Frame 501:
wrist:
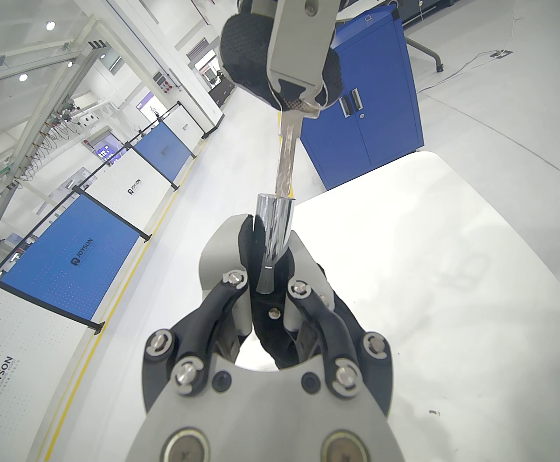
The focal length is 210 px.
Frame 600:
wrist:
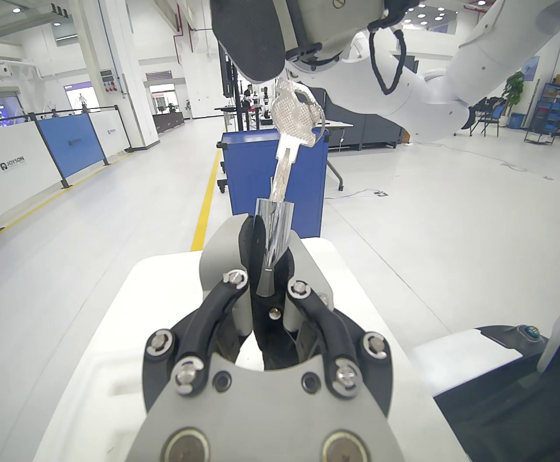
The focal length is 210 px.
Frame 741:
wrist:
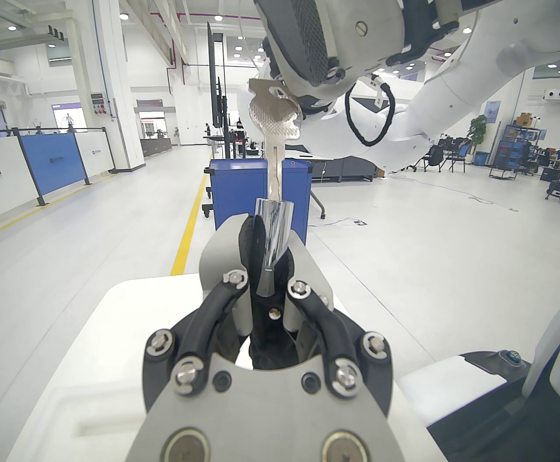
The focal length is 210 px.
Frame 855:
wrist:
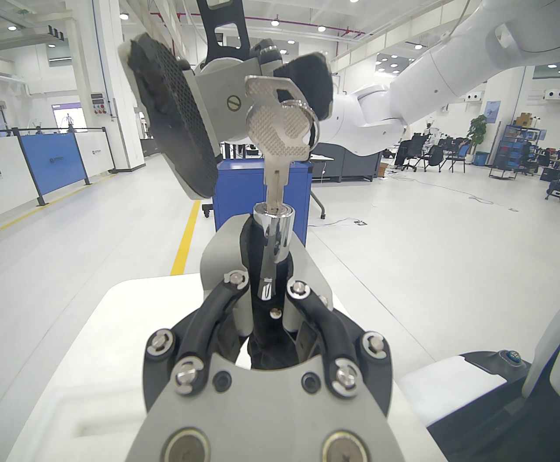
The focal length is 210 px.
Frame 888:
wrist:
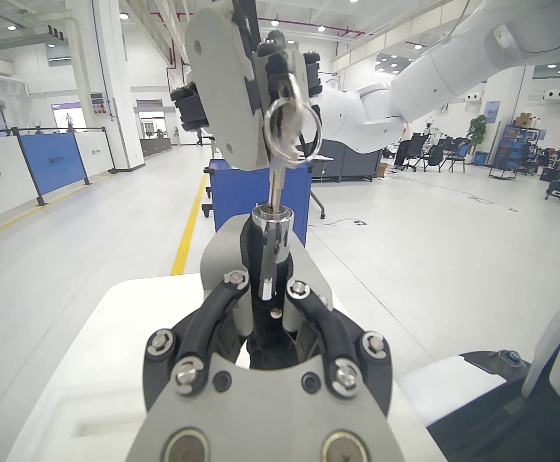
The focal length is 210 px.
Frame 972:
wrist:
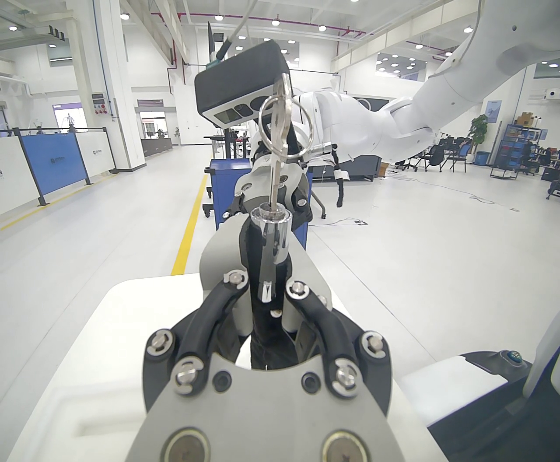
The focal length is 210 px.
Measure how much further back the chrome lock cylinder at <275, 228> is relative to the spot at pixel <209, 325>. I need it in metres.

0.03 metres

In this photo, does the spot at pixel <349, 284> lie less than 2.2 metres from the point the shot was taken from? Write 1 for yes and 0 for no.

1

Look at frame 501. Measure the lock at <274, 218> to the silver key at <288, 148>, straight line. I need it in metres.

0.03 metres

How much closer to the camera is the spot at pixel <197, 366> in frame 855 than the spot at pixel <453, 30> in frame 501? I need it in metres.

1.90 metres

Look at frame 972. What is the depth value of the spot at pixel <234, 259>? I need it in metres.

0.10 metres

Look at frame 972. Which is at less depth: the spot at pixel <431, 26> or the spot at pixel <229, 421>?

The spot at pixel <229, 421>

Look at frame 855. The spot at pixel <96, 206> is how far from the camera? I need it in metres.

2.98 metres

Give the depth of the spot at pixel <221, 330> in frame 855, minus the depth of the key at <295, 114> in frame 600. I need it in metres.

-0.04 metres

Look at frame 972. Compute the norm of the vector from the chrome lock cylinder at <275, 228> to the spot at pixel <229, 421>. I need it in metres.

0.07 metres

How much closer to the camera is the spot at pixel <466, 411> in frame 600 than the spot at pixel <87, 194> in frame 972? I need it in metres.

3.03 metres

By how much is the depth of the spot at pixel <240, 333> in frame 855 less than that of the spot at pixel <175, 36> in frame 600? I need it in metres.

5.69 metres

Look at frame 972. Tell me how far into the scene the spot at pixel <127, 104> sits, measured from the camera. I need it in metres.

4.95 metres

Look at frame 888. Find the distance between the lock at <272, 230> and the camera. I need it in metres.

0.10 metres

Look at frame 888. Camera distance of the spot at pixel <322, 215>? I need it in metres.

2.51 metres

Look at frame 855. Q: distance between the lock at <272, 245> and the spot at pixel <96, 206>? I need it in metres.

3.85 metres

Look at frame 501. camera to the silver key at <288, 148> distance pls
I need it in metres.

0.10 metres

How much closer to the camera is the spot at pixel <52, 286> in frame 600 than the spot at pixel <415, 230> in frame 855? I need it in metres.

0.94 metres

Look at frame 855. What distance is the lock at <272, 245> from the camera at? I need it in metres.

0.11 metres

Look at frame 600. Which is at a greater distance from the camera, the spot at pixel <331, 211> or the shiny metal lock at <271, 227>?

The spot at pixel <331, 211>

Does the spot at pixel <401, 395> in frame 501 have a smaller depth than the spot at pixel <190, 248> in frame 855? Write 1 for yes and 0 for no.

1

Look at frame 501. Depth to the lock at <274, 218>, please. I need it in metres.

0.10 metres

